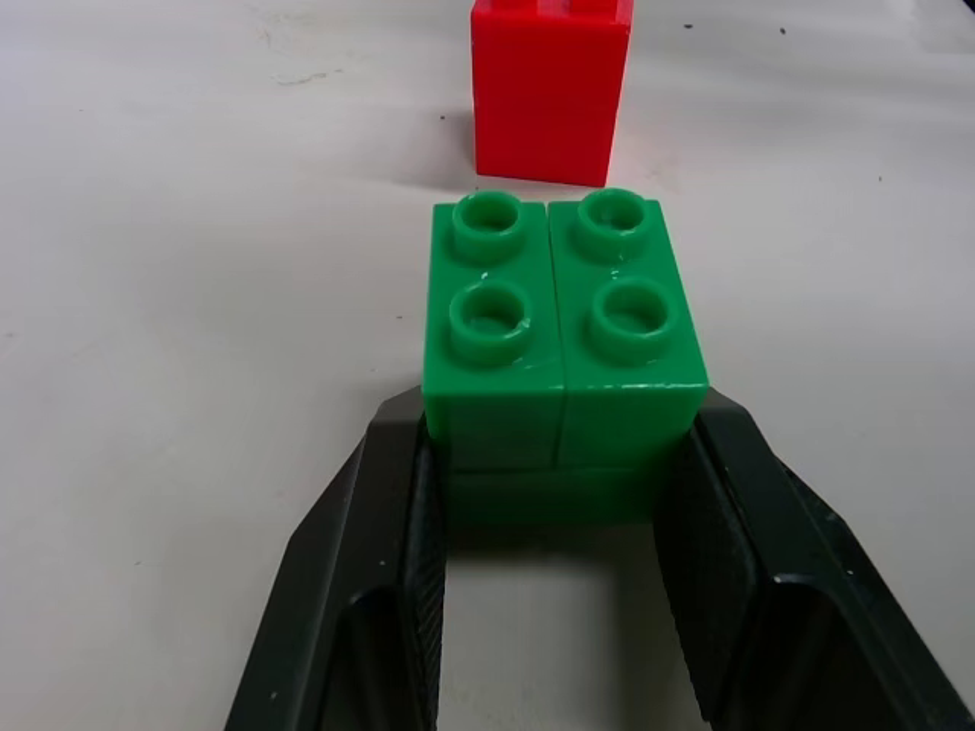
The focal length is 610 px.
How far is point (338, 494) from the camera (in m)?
0.074
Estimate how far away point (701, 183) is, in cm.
13.9
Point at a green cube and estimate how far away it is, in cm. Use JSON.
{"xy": [492, 358], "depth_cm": 7.0}
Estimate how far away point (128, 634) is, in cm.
8.2
